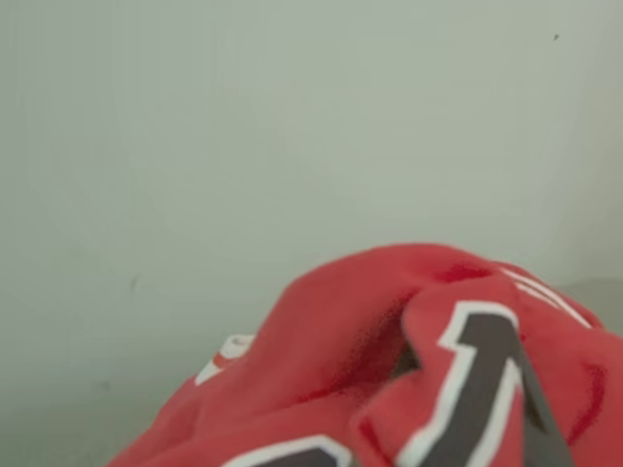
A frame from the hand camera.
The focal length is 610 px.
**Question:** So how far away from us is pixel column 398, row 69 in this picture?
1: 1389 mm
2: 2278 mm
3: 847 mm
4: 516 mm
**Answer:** 4

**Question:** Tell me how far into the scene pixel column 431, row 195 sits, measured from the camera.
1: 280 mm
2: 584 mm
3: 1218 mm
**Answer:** 2

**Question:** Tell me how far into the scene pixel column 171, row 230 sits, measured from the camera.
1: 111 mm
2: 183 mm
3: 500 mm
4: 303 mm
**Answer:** 3

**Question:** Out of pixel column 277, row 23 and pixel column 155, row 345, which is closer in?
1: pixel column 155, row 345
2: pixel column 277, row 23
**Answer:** 2

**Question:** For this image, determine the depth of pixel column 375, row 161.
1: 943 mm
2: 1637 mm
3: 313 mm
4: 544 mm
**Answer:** 4

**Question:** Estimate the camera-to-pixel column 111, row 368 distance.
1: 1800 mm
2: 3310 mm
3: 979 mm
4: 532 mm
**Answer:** 4

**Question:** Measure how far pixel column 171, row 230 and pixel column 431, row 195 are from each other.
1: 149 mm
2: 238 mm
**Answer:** 2

